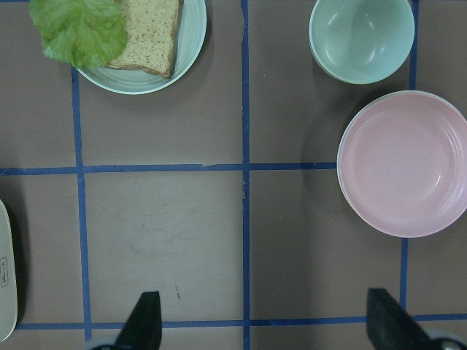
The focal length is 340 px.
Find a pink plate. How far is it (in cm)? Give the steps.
Position in the image: (403, 160)
Opposite edges: (402, 91), (402, 236)
Span in the image = 236 − 91 = 145 px
True span ≈ 20.5 cm
Depth = focal length × true span / span in the image = 340 × 20.5 / 145 = 48.1 cm
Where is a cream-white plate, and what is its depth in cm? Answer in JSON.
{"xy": [122, 82], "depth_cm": 47.5}
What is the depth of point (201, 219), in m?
0.50
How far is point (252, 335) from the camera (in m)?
0.52
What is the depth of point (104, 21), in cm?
44.1
